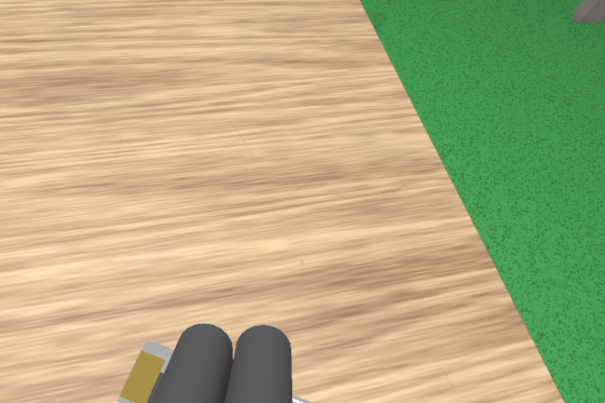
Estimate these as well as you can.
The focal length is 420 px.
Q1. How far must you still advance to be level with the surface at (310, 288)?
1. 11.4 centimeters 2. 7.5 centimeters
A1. 1

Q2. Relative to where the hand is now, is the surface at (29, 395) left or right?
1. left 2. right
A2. 1

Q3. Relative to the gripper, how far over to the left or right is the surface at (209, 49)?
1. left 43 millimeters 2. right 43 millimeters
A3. 1

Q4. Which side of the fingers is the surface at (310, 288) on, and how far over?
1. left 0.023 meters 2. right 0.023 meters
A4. 2

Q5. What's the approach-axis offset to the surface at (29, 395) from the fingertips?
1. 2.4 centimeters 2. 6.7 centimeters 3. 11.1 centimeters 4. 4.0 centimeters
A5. 2

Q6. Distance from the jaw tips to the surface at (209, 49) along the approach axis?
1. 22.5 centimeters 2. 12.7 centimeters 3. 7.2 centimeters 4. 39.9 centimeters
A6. 1

